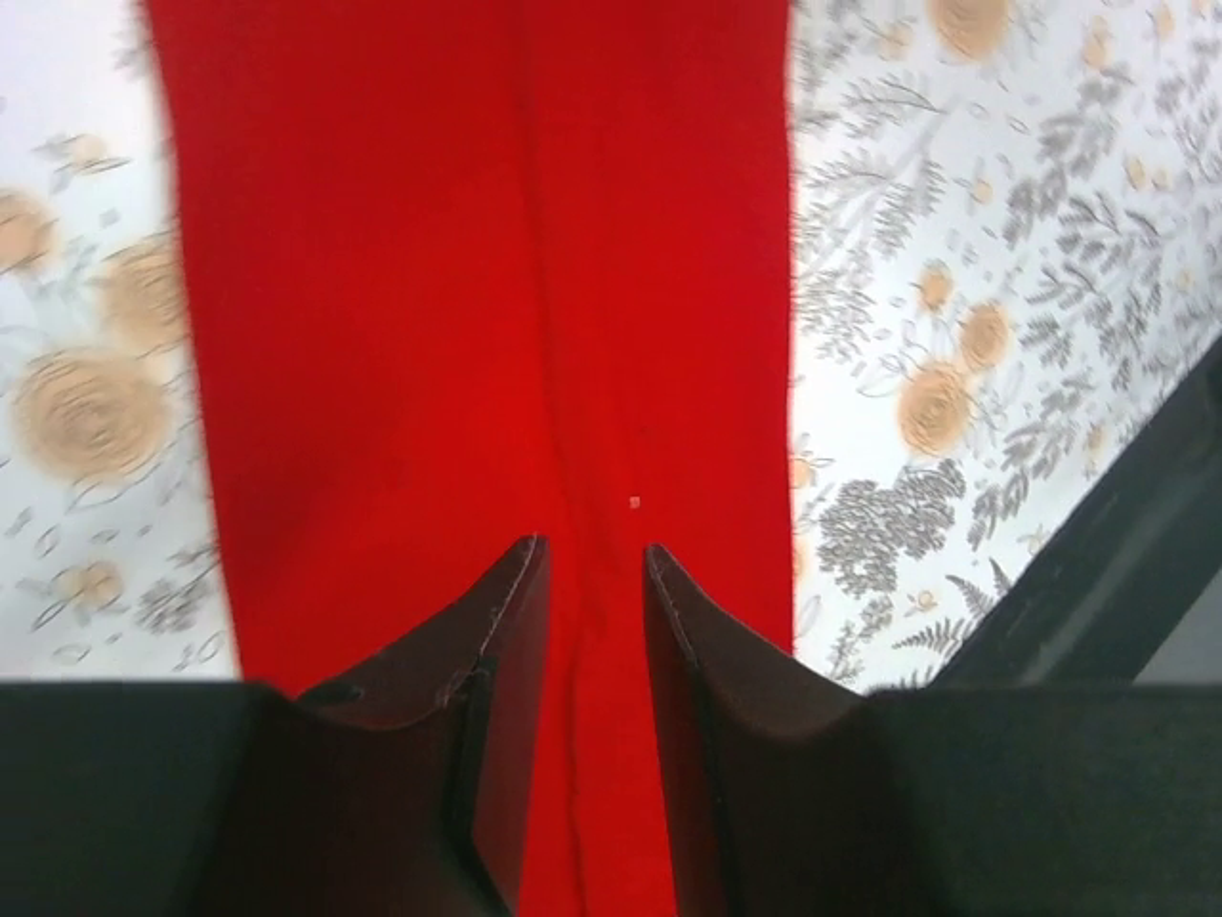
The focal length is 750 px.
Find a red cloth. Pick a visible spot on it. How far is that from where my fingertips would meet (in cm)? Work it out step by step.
Where the fingertips would meet: pixel (589, 556), depth ~ 14.9 cm
Red cloth: pixel (485, 230), depth ~ 24.6 cm
Ahead = object depth - fingertip depth = 24.6 - 14.9 = 9.7 cm
Right of the fingertips ~ -3.5 cm
Down from the fingertips ~ -9.5 cm
Straight-line distance = sqrt(ahead**2 + right**2 + down**2) = sqrt(9.7**2 + (-3.5)**2 + (-9.5)**2) = 14.0 cm
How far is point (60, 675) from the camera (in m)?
0.230
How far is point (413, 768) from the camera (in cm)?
5.0
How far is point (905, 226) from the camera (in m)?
0.317
